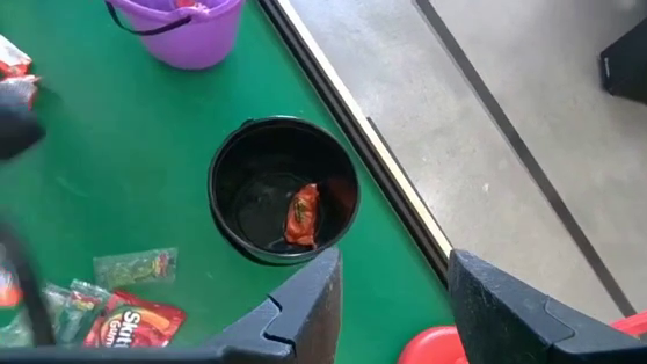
> How far in front of the end effector tip, along its axis, is the red pack seen at column 137, row 322? (in meters) Format: JSON
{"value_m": 0.224}
> How far sideways must you move the gripper to be aligned with the black cup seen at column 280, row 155? (in meters) Format: JSON Count right as positive.
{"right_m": -0.119}
> Tell me whether the hand should shift up or down, as the wrist camera sees it, to point at the red pack seen at column 137, row 322. Format: JSON
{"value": "down"}
> Is the red pack seen at column 137, row 322 further left than the gripper is? Format: JSON
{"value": true}
> Forward gap along the gripper's pointing direction between gripper tips and the black cup? (in meters) Format: JSON
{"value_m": 0.347}
